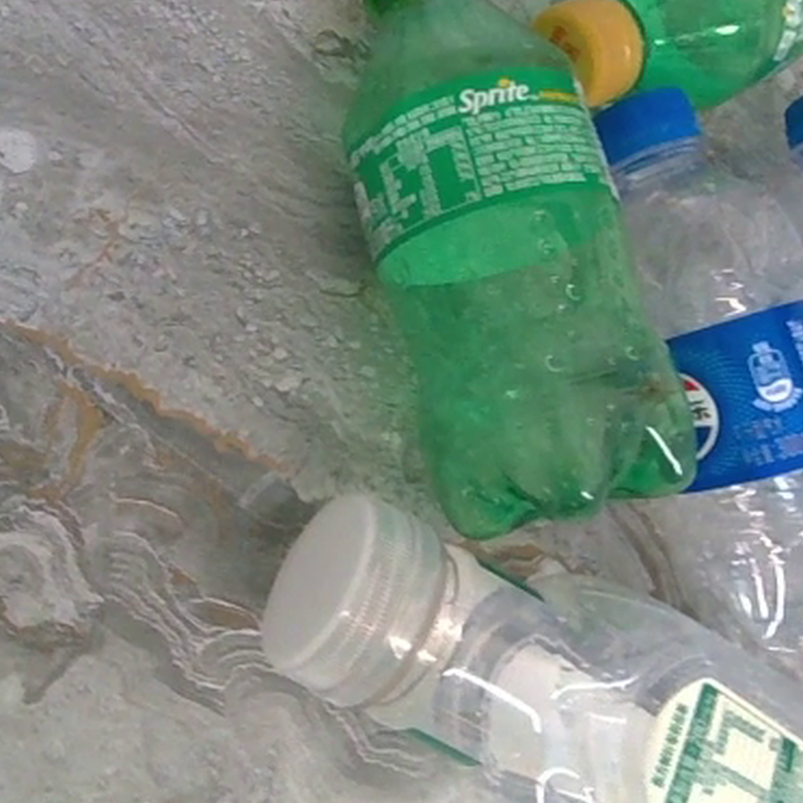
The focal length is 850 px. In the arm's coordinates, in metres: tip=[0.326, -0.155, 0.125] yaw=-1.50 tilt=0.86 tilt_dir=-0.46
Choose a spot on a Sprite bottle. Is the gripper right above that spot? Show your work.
Sprite bottle: pixel (512, 292)
Spot straight below the gripper: (139, 588)
Error right in the image: about 0.061 m
Error up in the image: about 0.062 m
Image right, in the arm's axes = (cos(yaw), sin(yaw)) = (cos(-1.50), sin(-1.50)) = (0.071, -0.997)
Image up, in the arm's axes = (-sin(yaw), cos(yaw)) = (0.997, 0.071)
Move = error right * image right + error up * image up = 0.061 * (0.071, -0.997) + 0.062 * (0.997, 0.071) = (0.066, -0.056) m
New position = tip + move = (0.326, -0.155) + (0.066, -0.056) = (0.392, -0.211) m
Distance to move = sqrt(0.066^2 + (-0.056)^2) = 0.087 m
Lined up (within 0.02 m)? 0.087 >= 0.02, so no
